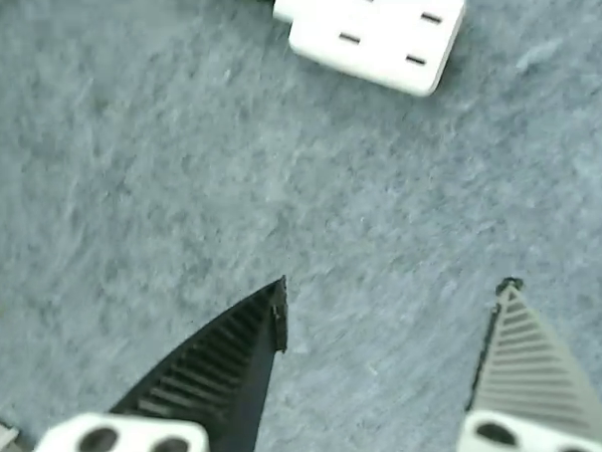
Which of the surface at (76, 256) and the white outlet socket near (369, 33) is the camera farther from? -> The surface at (76, 256) is more distant.
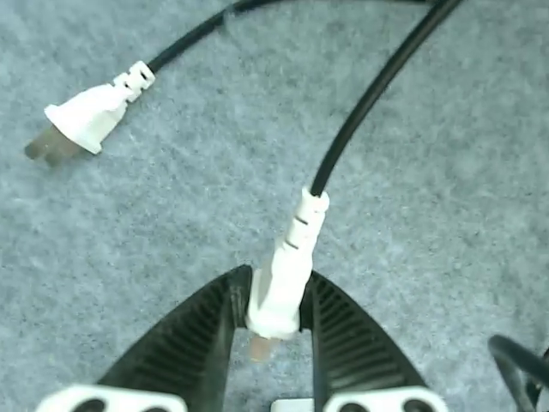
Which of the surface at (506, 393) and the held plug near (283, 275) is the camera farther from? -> The surface at (506, 393) is more distant.
